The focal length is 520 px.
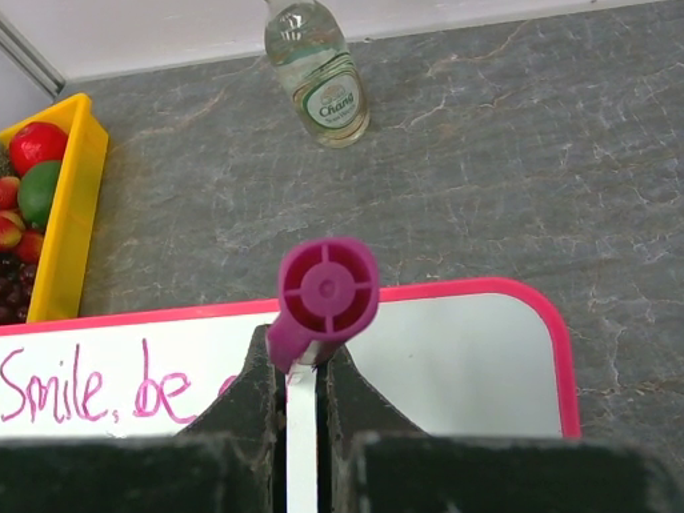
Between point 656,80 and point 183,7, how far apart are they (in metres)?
0.534

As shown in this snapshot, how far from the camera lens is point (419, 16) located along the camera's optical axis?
0.574 metres

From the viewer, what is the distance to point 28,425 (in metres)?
0.271

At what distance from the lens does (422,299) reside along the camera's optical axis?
19.5 centimetres

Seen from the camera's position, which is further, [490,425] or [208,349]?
[208,349]

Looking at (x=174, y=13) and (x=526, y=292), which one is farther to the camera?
(x=174, y=13)

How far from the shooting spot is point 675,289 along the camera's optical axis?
33.9cm

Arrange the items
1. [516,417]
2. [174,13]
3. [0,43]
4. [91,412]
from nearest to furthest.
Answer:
[516,417] → [91,412] → [174,13] → [0,43]

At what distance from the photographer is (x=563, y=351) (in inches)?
7.05

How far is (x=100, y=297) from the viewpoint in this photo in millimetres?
517

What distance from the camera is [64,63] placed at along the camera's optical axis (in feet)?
2.668

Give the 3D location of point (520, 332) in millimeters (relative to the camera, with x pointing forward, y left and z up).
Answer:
(183, -62, -26)

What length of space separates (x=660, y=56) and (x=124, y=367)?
46.5 cm

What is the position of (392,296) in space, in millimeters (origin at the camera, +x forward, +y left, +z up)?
(199, -19, -15)

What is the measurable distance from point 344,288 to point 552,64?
1.577 feet

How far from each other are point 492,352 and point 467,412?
0.024 m

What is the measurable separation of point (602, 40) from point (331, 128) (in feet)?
0.808

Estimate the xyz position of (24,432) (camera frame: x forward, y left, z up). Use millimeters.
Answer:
(272, 175, -97)

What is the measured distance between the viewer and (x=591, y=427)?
0.312 m

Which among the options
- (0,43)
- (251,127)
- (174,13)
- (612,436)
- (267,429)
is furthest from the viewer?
(0,43)

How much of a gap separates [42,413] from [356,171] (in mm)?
325

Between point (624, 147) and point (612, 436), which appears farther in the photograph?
point (624, 147)

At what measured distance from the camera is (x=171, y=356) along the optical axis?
0.238m
